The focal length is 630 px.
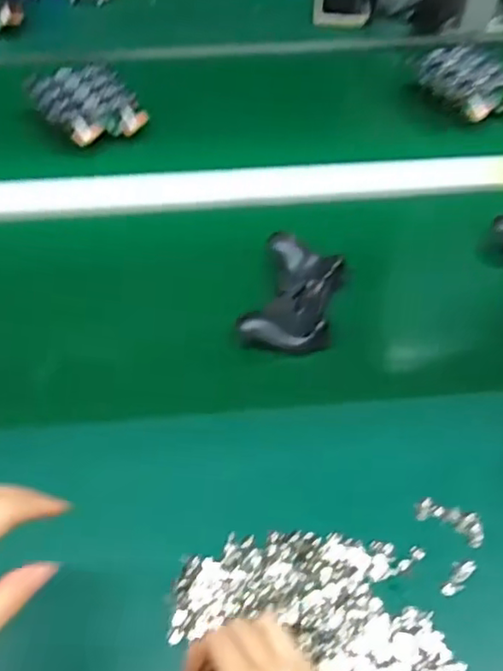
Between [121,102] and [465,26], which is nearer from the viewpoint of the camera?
[121,102]

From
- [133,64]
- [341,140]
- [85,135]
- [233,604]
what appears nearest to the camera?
[233,604]

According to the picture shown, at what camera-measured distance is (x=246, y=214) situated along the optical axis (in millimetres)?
935

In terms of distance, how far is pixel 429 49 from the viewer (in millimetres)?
968

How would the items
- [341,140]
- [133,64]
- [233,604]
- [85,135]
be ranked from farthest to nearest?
[341,140] > [133,64] > [85,135] > [233,604]

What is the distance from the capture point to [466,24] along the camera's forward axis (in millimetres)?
1040

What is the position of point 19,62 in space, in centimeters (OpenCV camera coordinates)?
(-37.6, -43.1, 107.3)

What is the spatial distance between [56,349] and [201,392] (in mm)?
220

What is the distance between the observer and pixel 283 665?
35.1 centimetres

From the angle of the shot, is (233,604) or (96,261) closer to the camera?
(233,604)

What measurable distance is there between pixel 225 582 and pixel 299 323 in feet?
0.85

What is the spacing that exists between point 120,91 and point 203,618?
2.301ft

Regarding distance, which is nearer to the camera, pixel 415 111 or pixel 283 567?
pixel 283 567

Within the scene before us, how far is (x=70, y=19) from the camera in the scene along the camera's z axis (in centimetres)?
105.5

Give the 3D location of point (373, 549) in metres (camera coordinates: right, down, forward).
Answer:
(0.095, 0.168, 0.473)

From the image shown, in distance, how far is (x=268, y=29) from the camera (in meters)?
1.08

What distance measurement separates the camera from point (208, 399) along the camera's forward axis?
3.103 ft

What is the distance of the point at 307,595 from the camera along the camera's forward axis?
44.8 cm

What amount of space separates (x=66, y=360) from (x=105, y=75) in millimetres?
392

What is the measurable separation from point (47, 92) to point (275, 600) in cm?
71.6

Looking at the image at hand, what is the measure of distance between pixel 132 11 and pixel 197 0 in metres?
0.11

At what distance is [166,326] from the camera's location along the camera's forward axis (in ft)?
3.04

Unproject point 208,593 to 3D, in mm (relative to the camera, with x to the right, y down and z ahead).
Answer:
(-32, 192, 444)
